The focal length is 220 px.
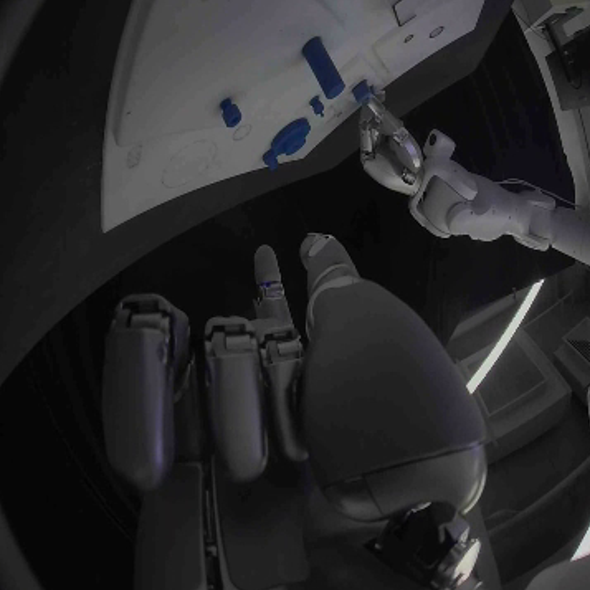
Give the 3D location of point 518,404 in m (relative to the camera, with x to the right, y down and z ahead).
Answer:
(1.871, 0.767, 1.181)

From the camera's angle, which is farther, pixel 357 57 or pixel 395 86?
pixel 395 86

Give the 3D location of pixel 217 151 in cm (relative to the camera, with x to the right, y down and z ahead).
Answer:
(-8.7, -12.3, 21.5)

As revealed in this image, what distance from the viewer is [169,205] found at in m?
0.253

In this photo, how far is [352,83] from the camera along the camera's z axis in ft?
0.741

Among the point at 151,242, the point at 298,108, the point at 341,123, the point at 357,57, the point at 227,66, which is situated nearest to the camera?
the point at 227,66

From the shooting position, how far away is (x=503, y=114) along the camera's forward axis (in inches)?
28.53

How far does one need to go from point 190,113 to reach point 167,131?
0.018 m

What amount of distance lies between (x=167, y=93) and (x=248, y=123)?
126mm

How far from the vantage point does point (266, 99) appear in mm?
163

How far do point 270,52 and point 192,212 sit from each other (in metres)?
0.255

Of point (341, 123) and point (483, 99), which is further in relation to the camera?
point (483, 99)

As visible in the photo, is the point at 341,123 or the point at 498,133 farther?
the point at 498,133

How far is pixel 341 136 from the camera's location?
0.460 meters

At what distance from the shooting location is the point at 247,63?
0.112m

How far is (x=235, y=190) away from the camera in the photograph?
1.219ft

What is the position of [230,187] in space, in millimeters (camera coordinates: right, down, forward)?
(-108, -139, 342)

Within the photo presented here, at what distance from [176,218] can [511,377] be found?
248.4 centimetres

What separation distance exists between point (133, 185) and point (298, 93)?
0.593 ft

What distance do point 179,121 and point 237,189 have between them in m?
0.253

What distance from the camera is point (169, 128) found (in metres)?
0.120

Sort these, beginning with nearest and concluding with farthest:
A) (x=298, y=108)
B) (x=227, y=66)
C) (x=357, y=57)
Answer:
1. (x=227, y=66)
2. (x=357, y=57)
3. (x=298, y=108)

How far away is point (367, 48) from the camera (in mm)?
174
